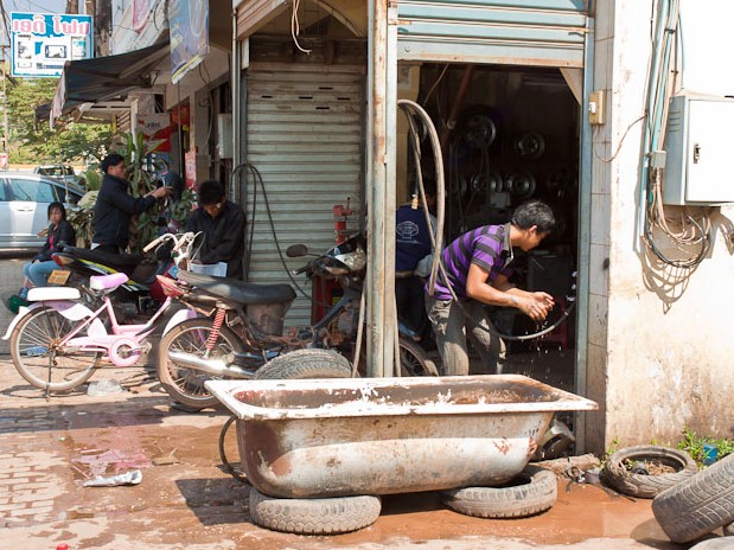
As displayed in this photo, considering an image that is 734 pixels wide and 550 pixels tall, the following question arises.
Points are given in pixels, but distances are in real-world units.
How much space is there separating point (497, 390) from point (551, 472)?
0.59 meters

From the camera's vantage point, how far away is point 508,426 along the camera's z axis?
5.31m

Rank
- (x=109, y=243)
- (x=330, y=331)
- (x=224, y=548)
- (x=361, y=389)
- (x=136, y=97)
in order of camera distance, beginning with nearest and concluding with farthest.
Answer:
(x=224, y=548)
(x=361, y=389)
(x=330, y=331)
(x=109, y=243)
(x=136, y=97)

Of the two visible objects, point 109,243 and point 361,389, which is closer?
point 361,389

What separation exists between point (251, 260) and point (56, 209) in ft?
13.3

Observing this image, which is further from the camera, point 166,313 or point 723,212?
point 166,313

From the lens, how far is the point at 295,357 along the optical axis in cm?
609

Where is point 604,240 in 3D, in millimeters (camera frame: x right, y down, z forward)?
(1587, -235, 6338)

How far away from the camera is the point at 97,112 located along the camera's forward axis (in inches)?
796

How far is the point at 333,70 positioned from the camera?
393 inches

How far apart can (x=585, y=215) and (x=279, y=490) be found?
2916mm

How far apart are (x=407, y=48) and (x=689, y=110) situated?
187 cm

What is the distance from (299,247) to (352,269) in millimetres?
850

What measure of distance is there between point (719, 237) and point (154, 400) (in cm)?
472

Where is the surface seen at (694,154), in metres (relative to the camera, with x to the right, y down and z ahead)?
(2.12, -0.78, 6.15)

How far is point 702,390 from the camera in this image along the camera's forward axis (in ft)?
21.7

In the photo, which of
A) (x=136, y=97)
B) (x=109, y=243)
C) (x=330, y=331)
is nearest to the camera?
(x=330, y=331)

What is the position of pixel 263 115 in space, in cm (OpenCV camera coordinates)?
(-107, -165, 967)

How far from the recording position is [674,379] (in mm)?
6506

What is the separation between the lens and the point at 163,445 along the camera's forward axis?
6744 millimetres

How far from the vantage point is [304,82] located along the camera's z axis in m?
9.85

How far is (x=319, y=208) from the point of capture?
386 inches

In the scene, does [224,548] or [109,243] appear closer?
[224,548]
